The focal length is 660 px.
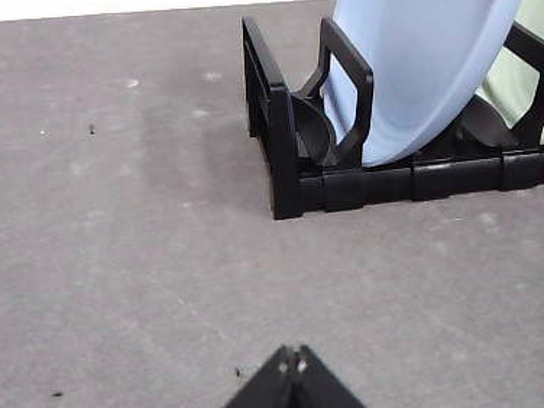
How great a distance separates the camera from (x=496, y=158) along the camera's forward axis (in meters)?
0.380

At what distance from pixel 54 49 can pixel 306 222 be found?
352mm

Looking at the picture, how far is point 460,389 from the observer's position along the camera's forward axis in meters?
0.258

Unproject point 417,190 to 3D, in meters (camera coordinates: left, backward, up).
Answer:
(-0.084, -0.375, 0.008)

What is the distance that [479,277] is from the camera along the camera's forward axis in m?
0.318

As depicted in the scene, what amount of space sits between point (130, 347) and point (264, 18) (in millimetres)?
466

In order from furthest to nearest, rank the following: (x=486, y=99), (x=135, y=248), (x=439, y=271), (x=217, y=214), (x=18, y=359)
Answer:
(x=486, y=99), (x=217, y=214), (x=135, y=248), (x=439, y=271), (x=18, y=359)

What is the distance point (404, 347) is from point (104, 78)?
1.203ft

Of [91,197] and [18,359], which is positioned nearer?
[18,359]

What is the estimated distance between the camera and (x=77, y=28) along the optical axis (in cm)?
65.3

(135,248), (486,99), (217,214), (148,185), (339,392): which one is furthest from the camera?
(486,99)

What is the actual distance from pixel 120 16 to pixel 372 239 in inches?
17.45

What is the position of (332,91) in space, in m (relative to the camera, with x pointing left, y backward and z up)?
(-0.041, -0.445, 0.075)

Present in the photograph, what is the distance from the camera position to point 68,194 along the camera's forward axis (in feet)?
1.297

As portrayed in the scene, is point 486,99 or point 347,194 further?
point 486,99

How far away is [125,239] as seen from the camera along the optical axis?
35.5 centimetres

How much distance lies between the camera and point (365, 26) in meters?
0.448

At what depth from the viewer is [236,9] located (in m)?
0.697

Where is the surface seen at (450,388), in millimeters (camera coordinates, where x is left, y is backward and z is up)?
(-72, -259, -74)

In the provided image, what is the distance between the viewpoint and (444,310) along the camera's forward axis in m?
0.299

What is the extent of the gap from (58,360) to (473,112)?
0.291 meters

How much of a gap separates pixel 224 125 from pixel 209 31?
0.673 feet

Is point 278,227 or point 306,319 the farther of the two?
point 278,227
